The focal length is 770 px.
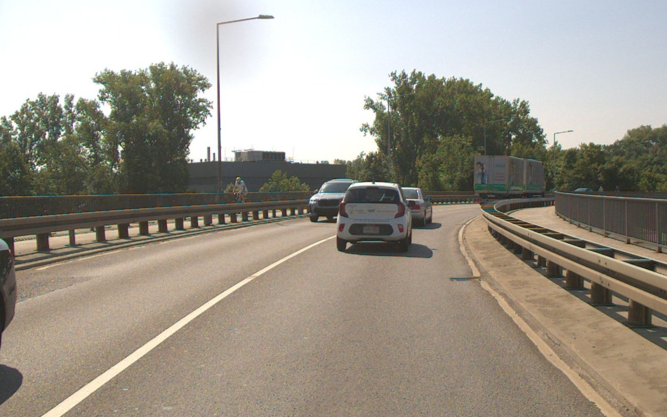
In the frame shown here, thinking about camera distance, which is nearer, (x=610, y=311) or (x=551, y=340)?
(x=551, y=340)

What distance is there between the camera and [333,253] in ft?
52.9

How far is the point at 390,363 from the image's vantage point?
6.42 m

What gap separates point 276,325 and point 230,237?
1248cm

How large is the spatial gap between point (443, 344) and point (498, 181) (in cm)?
4948

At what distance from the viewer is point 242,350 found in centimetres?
682

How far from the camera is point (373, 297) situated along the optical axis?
387 inches

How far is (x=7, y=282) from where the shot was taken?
19.6ft

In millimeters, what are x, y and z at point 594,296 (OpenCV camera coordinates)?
(3072, 985, 9061)

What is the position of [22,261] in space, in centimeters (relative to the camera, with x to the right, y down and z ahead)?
(-247, 40, 625)

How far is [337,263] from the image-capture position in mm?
14033

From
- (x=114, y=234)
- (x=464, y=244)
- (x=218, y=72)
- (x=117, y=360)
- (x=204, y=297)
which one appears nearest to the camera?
(x=117, y=360)

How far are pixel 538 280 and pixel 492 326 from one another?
3.11 meters

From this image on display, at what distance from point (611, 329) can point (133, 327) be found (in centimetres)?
461

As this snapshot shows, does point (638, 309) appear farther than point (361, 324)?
No

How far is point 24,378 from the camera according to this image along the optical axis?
583 cm

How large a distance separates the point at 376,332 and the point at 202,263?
670 cm

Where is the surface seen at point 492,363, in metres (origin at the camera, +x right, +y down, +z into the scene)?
(1.33, 1.23, 6.47)

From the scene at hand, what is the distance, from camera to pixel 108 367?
622 cm

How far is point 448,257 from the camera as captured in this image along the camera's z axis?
15.6 meters

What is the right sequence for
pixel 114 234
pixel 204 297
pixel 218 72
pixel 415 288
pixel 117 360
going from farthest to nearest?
pixel 218 72
pixel 114 234
pixel 415 288
pixel 204 297
pixel 117 360

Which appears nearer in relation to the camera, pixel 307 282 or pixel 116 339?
pixel 116 339

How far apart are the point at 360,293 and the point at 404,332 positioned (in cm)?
275
